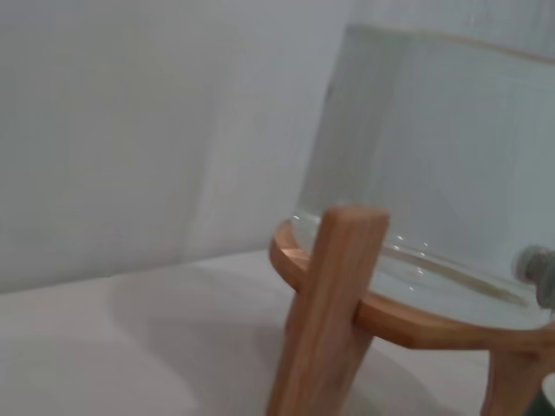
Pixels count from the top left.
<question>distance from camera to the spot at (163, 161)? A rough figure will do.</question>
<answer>Somewhere near 17 in.</answer>
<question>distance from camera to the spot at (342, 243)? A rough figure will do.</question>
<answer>Somewhere near 8 in.</answer>
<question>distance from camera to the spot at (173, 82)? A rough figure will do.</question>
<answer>Somewhere near 16 in.</answer>
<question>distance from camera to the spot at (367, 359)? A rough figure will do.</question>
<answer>Somewhere near 16 in.</answer>
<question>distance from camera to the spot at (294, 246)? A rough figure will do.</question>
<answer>Somewhere near 11 in.</answer>
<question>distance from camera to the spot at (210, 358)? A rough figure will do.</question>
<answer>Somewhere near 14 in.</answer>
